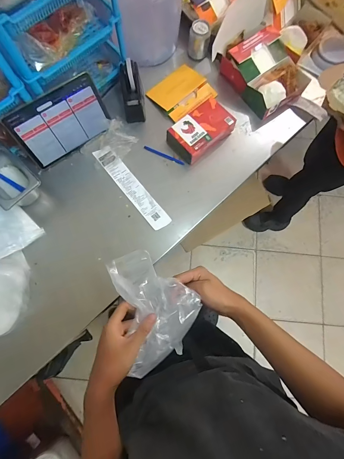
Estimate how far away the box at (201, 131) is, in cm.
76.5
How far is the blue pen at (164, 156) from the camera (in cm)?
78.2
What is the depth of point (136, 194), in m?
0.743
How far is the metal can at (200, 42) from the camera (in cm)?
81.5
